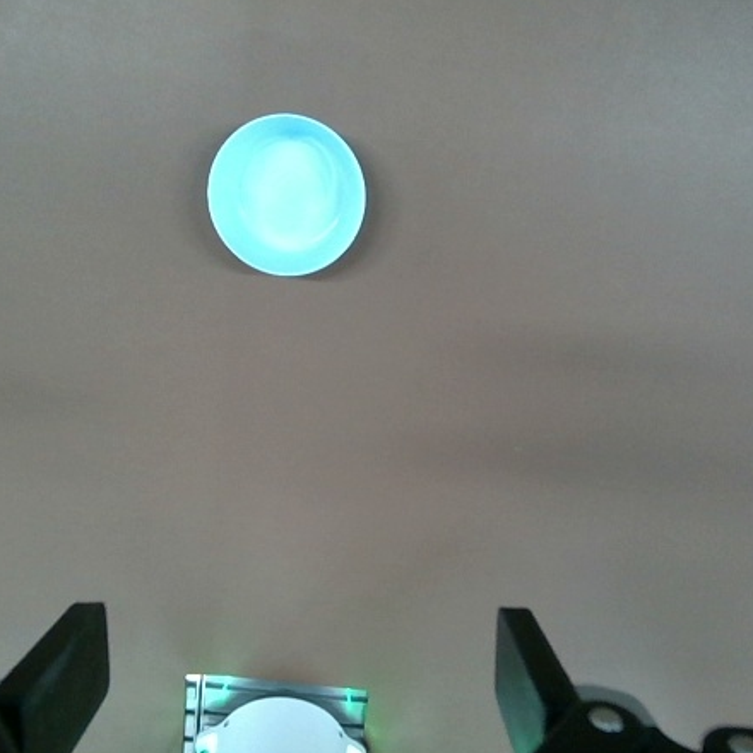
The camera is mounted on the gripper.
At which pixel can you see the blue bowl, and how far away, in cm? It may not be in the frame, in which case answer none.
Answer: (x=284, y=195), 54 cm
